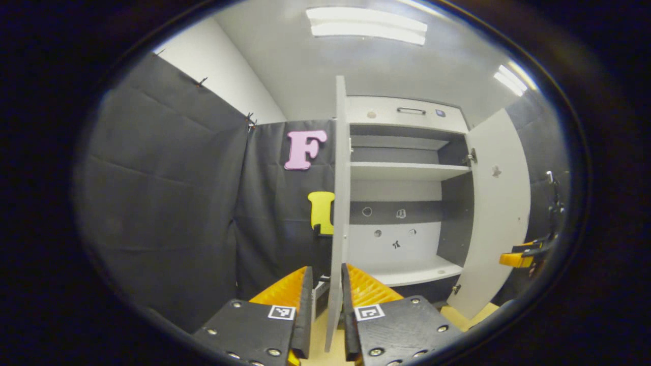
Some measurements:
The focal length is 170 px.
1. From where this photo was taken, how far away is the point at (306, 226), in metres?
About 0.852 metres from the camera.
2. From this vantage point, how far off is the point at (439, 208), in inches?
The point at (439, 208) sits about 21.9 inches away.
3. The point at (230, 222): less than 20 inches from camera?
No
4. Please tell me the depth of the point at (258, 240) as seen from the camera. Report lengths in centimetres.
The depth is 86.3 centimetres.
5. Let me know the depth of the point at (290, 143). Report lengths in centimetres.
94.5 centimetres or so.
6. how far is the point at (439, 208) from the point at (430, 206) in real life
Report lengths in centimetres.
I'd say 5.2 centimetres.
